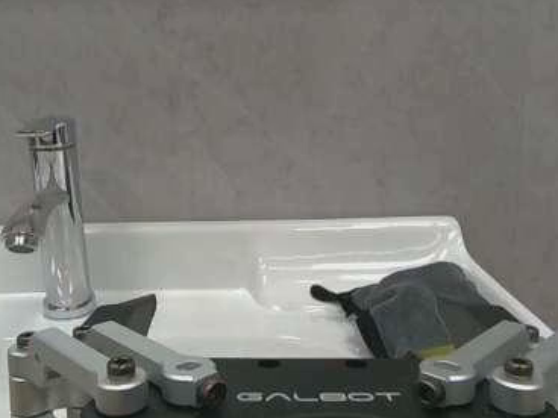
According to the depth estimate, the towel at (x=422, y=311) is 47.5 cm from the camera.
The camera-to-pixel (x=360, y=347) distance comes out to 53.0 cm.
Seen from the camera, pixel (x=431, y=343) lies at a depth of 45.3 cm.
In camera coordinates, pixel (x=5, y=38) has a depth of 57.5 cm.
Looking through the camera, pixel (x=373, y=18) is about 60.1 cm away.
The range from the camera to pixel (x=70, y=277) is 56.1 cm.
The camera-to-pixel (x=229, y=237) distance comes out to 61.8 cm.
